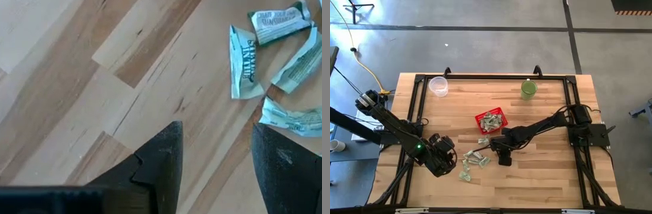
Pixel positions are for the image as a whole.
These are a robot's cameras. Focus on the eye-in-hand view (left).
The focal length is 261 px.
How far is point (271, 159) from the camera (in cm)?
9.0
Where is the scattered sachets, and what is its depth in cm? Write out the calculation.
Location: (300, 65)
Edges: (294, 54), (315, 68)
Span in pixels = √((315 − 294)² + (68 − 54)²) = 25 px
Real span ≈ 2.0 cm
Distance from the camera = focal length × real span / span in pixels = 261 × 2.0 / 25 = 20.9 cm
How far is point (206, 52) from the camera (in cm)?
21.5
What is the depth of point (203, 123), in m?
0.205
